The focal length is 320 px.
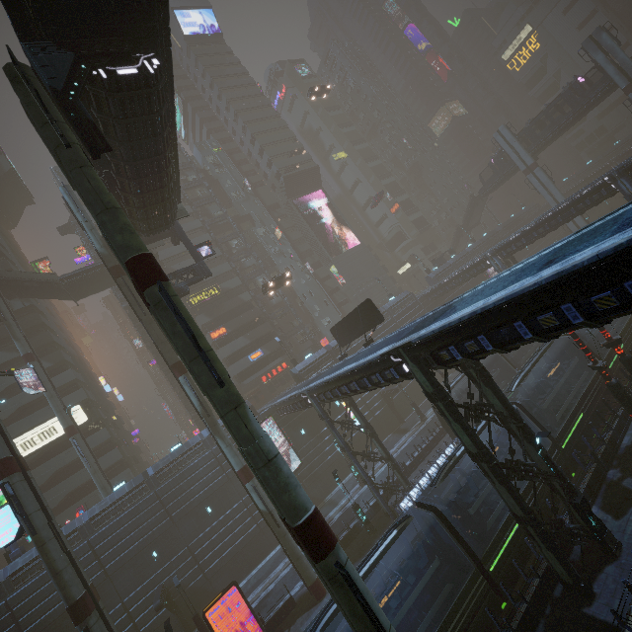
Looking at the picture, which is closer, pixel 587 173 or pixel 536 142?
pixel 536 142

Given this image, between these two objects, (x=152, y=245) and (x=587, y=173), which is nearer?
(x=152, y=245)

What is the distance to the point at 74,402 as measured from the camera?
132 feet

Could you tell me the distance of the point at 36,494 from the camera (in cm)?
1908

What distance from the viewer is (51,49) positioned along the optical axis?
38.6 ft

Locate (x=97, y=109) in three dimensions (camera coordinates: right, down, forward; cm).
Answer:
(-997, -943, 1440)

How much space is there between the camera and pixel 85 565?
89.2ft

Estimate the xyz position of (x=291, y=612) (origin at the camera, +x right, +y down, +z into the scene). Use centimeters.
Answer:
(-169, 2078, 2212)

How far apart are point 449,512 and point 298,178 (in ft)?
198

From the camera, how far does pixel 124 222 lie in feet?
32.2

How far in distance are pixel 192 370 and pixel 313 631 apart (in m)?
11.5

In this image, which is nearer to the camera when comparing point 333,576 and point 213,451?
point 333,576

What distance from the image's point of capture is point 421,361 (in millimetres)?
13242

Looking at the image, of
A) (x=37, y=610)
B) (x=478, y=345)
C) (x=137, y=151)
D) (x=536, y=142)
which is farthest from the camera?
(x=536, y=142)

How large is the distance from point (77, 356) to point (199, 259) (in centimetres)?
3716

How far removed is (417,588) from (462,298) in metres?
12.1

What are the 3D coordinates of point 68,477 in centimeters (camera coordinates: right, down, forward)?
(-3026, 1975, 3866)

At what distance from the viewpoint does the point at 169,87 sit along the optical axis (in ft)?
55.7

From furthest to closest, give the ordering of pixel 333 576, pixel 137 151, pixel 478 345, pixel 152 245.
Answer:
pixel 152 245, pixel 137 151, pixel 478 345, pixel 333 576

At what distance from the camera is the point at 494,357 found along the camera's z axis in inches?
1139

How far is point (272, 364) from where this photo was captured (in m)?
48.6

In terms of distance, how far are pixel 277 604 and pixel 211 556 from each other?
11302 millimetres

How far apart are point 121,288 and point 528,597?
2960 cm
